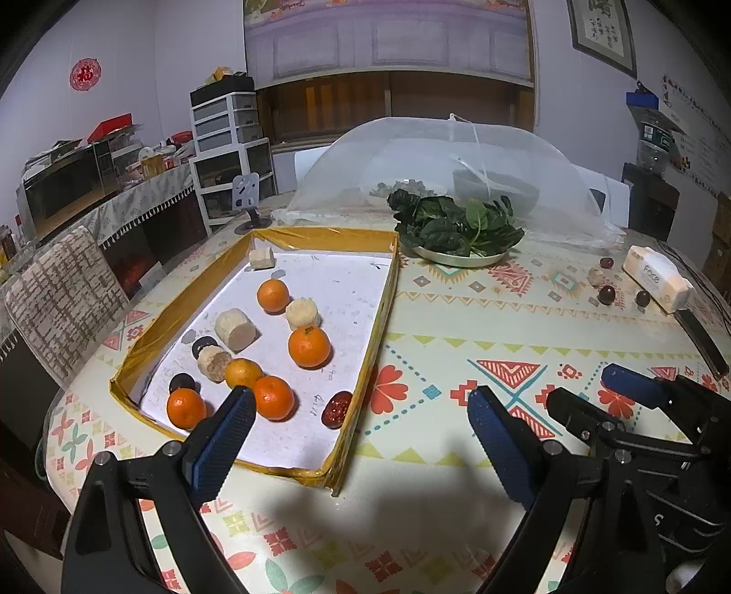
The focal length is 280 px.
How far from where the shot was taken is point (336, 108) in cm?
130.8

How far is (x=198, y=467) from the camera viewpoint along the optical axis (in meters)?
0.062

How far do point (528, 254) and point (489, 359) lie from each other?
257 millimetres

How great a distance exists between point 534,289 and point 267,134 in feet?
5.434

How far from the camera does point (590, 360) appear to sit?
22.2 cm

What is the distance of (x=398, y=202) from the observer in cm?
40.6

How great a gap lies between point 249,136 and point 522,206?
1.401m

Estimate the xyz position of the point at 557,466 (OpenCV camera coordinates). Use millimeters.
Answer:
(56, 45, 57)

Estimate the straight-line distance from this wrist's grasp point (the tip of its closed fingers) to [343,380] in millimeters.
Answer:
103

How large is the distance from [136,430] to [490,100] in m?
1.771

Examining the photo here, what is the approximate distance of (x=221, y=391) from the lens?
0.722ft

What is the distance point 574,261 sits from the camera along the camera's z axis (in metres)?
0.380

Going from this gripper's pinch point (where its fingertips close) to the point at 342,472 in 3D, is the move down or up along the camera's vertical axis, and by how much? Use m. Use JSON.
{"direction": "down", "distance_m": 0.075}

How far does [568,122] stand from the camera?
0.932 metres

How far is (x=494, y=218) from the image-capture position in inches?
13.58

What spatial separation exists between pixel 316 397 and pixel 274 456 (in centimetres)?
6.0

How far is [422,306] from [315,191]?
35.1 cm

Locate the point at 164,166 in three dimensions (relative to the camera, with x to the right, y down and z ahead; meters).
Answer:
(-1.072, -0.780, 1.091)

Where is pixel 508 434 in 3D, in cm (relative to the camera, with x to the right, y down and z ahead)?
(4.7, 4.0, 7.5)

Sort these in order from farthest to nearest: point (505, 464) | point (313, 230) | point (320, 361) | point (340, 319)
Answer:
1. point (313, 230)
2. point (340, 319)
3. point (320, 361)
4. point (505, 464)

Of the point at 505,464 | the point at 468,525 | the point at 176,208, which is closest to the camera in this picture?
the point at 505,464

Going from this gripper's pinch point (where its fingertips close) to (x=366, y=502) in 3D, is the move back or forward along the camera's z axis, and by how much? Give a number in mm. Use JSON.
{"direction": "forward", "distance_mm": 22}

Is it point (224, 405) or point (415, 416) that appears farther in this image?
point (415, 416)

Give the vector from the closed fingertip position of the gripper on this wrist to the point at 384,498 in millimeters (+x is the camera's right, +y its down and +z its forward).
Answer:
(14, 88, 23)

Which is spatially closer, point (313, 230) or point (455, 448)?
point (455, 448)

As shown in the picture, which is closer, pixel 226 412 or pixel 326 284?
pixel 226 412

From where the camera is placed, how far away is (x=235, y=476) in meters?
0.164
